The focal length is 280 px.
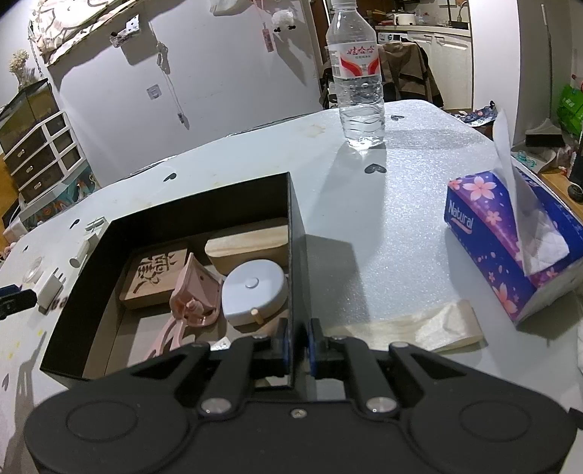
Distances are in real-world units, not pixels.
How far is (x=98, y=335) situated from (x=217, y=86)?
3.473ft

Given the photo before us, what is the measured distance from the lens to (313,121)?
1.629 ft

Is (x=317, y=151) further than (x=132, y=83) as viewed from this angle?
No

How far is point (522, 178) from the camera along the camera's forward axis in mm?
142

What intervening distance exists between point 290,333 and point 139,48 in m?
1.231

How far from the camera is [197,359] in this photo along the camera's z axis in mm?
75

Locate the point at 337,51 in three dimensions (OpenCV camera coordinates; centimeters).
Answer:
(5.6, -23.8, 30.1)

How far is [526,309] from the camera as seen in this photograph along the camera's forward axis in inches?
5.23

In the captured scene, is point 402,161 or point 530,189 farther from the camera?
point 402,161

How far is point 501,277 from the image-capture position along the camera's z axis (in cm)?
15.3

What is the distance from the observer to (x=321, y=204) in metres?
0.302

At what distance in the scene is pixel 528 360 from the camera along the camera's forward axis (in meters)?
0.126

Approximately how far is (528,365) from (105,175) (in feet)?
4.997

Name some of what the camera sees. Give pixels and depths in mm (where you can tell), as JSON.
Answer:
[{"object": "round pale-blue case", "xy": [256, 289], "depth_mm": 208}, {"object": "box", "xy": [296, 234]}, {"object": "plain wooden block", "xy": [249, 246], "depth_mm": 236}, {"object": "carved wooden block", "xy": [153, 277], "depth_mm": 243}, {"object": "worktop", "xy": [390, 205], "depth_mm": 276}]

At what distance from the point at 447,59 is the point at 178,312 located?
2.171m

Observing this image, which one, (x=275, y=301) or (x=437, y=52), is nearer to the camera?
(x=275, y=301)

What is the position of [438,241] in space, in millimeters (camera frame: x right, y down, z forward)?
(129, 3, 225)

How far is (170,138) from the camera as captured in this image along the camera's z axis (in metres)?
1.093
